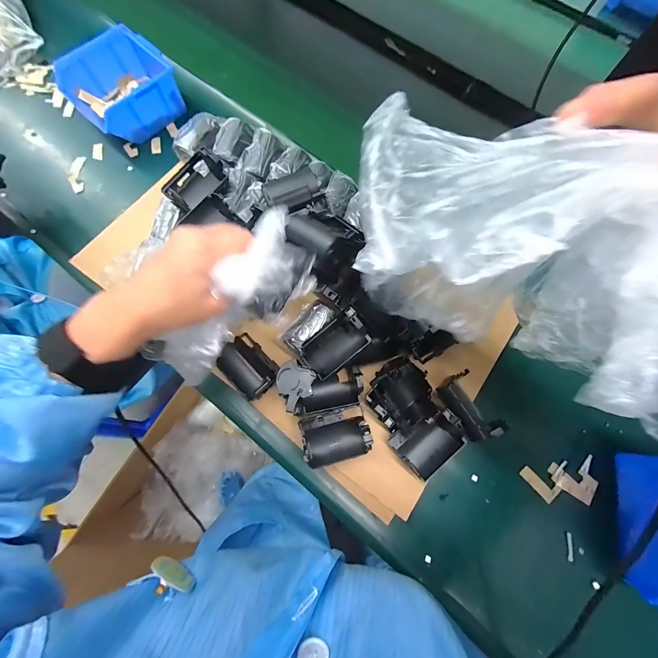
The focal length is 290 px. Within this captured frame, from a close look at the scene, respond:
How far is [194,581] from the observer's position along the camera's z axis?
235 mm

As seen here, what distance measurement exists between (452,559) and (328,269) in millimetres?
341

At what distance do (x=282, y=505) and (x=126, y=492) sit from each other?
2.059ft

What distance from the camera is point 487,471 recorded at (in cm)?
33.3

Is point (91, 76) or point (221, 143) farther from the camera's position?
point (91, 76)

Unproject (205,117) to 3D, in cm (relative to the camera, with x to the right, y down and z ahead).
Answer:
(-16.7, -28.6, 39.3)

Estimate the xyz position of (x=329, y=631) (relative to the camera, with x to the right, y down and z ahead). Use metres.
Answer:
(0.000, 0.207, 0.199)

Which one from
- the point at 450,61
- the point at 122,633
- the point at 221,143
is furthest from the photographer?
the point at 450,61

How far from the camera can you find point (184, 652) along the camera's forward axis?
0.605 ft

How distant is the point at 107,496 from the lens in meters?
0.737

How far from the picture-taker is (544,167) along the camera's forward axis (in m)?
0.114

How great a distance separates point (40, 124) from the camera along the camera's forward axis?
1.539 ft

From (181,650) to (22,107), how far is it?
2.495ft

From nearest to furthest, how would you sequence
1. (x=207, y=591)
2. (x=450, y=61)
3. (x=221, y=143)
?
(x=207, y=591) < (x=221, y=143) < (x=450, y=61)

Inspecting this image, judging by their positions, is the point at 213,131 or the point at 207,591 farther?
the point at 213,131

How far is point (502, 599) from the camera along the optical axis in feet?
1.000

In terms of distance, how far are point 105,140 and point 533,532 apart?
2.544ft

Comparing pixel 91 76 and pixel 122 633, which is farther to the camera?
pixel 91 76

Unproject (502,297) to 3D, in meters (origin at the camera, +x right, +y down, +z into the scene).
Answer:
(0.121, -0.022, 0.202)

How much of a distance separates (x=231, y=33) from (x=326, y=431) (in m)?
1.163

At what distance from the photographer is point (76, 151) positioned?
44.1 centimetres

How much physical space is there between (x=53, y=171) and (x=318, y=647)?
2.098 ft

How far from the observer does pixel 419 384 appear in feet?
1.116
